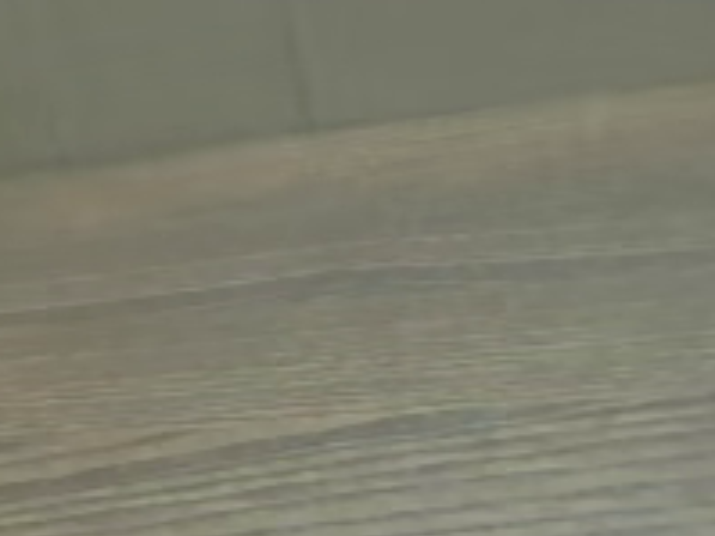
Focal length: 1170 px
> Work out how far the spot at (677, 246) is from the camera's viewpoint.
Estimated at 478 mm.
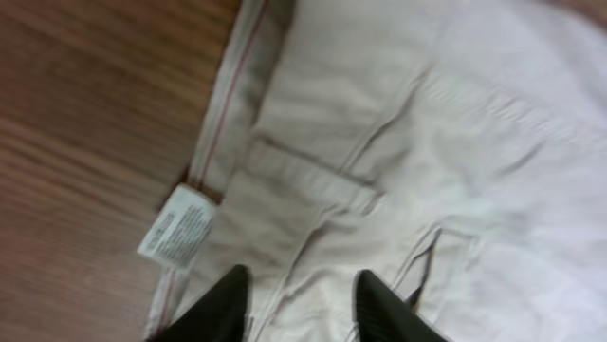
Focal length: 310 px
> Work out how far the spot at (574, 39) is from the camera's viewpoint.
Estimated at 136 mm.
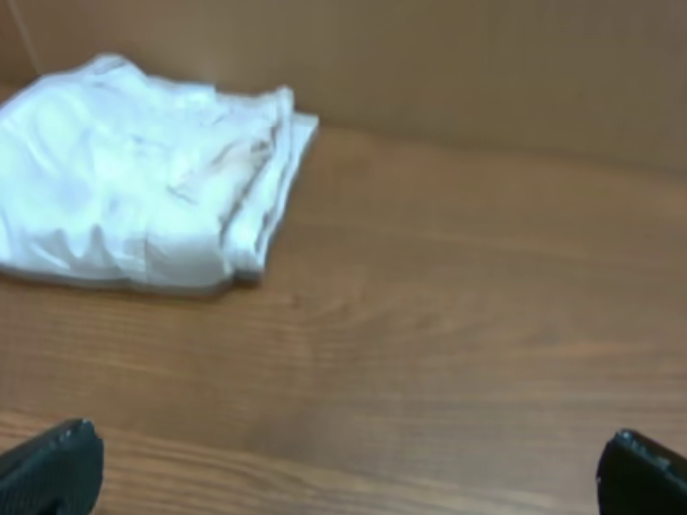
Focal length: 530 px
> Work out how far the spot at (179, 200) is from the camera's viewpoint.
Estimated at 350 mm.
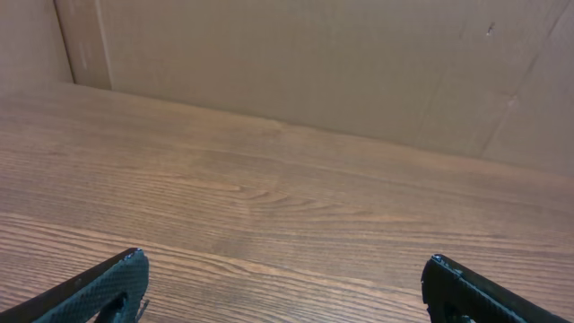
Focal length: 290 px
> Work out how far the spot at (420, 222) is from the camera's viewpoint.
Estimated at 399 mm.
